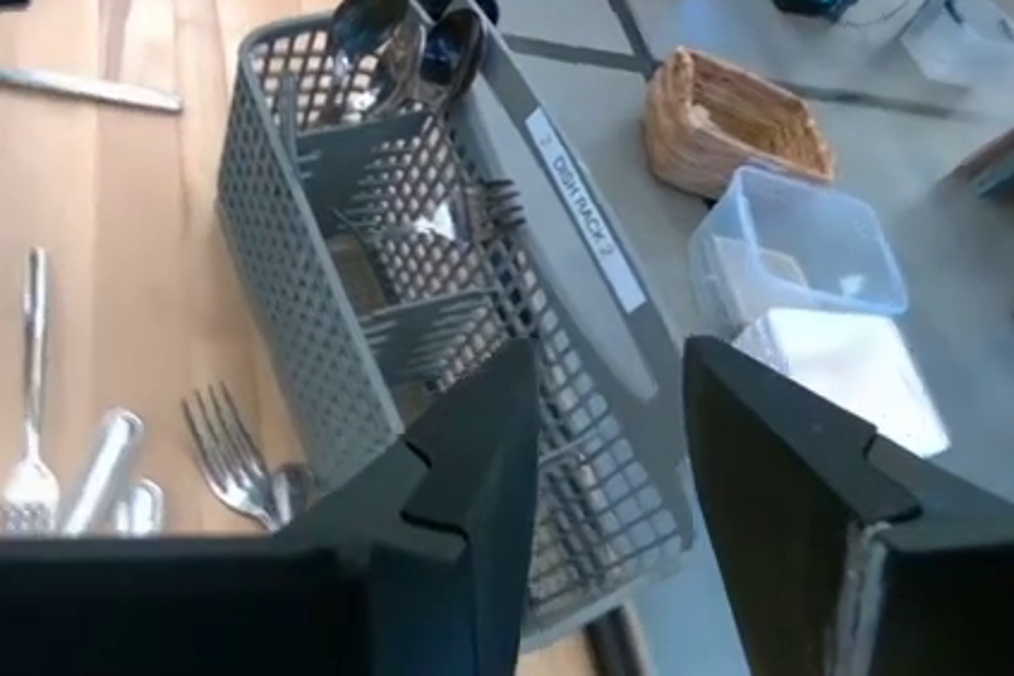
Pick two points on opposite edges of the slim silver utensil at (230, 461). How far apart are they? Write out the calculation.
Physical size ~ 7.3 cm
Edge pixels: (202, 393), (255, 520)
Size in pixels = sqrt((255 - 202)**2 + (520 - 393)**2) = 138 px
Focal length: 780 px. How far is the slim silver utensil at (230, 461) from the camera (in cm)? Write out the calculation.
Distance from the camera = focal length * physical size / size in pixels = 780 * 7.3 / 138 = 41.3 cm
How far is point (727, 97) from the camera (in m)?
2.146
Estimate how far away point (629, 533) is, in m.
0.308
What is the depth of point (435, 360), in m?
0.424
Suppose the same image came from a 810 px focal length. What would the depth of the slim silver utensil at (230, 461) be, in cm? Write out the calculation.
Distance from the camera = focal length * physical size / size in pixels = 810 * 7.3 / 138 = 42.8 cm
